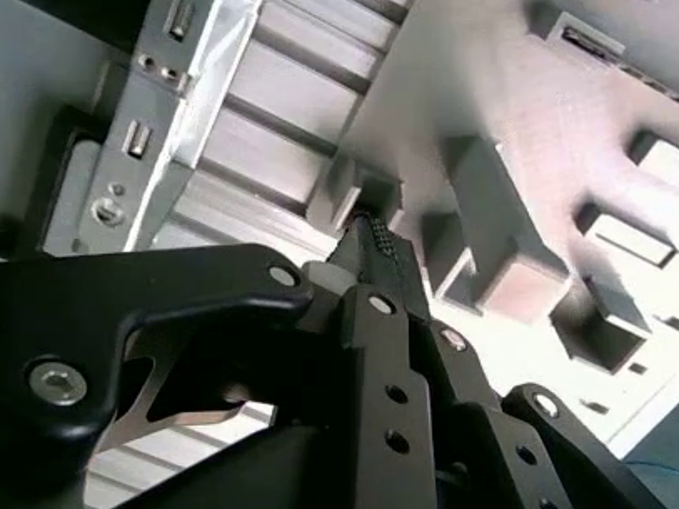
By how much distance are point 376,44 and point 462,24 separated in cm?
4.4

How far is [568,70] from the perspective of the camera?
1.133 ft

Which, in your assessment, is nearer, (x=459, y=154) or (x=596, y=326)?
(x=459, y=154)

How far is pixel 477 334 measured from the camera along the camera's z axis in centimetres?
42.8

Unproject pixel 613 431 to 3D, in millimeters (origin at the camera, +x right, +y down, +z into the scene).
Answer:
(195, 126, 466)

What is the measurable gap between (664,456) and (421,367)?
5.609ft

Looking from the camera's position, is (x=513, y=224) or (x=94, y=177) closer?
(x=94, y=177)

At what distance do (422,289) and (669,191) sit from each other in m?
0.286

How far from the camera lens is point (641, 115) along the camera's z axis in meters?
0.355

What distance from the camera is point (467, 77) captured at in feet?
1.143

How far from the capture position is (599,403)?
45.5 cm

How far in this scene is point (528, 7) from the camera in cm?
33.2

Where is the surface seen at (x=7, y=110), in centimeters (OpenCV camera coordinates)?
(-10.4, -4.5, 20.6)

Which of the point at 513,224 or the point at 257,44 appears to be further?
the point at 257,44

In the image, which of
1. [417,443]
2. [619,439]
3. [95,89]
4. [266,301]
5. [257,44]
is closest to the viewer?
[417,443]

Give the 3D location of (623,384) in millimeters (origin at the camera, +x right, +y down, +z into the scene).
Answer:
(193, 89, 446)

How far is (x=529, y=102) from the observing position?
353mm

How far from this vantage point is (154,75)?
7.38 inches

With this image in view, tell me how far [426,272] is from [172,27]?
0.801ft

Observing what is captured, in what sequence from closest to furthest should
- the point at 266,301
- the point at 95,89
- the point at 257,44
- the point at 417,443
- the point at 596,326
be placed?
the point at 417,443 → the point at 266,301 → the point at 95,89 → the point at 257,44 → the point at 596,326

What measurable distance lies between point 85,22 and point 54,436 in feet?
0.538

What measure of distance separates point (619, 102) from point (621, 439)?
0.249 m

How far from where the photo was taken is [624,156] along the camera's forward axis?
1.199 feet
